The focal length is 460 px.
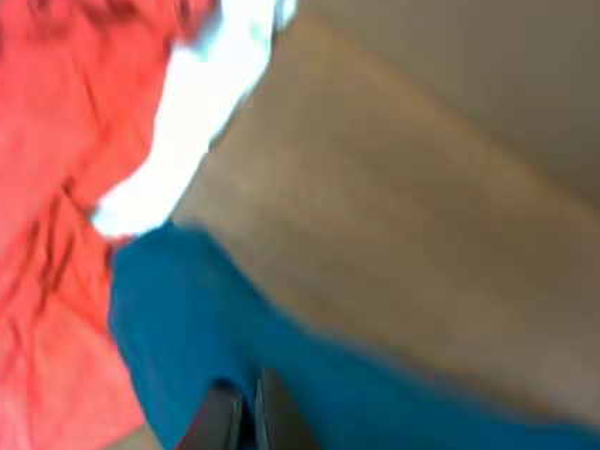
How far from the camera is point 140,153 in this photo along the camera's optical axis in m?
0.383

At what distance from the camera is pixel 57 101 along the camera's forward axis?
371 millimetres

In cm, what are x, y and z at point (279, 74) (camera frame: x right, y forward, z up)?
(-2.1, 44.4, 14.5)

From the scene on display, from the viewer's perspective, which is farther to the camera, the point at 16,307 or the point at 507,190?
the point at 507,190

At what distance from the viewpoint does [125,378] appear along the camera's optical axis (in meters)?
0.340

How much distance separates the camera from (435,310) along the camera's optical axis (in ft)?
1.358

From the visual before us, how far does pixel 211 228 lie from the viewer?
1.284 feet

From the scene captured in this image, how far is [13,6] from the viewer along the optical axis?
367mm

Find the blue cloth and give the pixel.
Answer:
(224, 354)

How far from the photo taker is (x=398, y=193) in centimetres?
43.7

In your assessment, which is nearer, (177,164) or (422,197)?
(177,164)

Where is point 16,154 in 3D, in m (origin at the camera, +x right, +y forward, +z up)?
(-0.230, 0.350, 0.057)

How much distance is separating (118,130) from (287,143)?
15.2cm

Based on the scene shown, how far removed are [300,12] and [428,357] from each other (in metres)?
0.351

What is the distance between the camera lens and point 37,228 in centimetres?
33.3

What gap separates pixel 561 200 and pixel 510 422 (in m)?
0.216

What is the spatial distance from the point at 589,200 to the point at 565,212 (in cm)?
2.8

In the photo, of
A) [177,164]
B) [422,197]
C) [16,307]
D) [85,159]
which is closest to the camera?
[16,307]
